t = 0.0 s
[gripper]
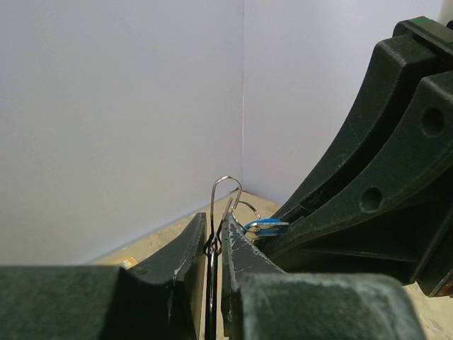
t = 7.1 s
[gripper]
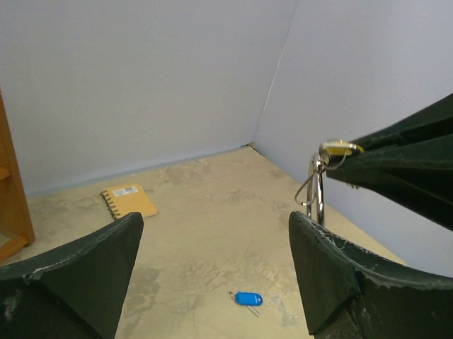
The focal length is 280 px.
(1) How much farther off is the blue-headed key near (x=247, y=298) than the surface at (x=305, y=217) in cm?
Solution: 32.7 centimeters.
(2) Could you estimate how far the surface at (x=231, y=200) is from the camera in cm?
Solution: 66.9 centimeters.
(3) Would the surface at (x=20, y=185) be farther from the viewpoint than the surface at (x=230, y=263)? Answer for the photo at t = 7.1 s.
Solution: No.
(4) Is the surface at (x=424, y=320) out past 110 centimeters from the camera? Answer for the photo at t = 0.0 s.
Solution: No.
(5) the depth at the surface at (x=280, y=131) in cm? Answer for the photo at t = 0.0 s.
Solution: 79.3 centimeters.
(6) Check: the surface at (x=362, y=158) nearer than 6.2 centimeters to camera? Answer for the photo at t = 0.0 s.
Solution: No.
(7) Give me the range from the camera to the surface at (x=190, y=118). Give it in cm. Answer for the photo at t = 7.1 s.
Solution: 72.8 centimeters.
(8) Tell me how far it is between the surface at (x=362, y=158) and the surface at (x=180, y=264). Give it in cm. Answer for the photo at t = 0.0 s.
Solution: 7.8 centimeters.
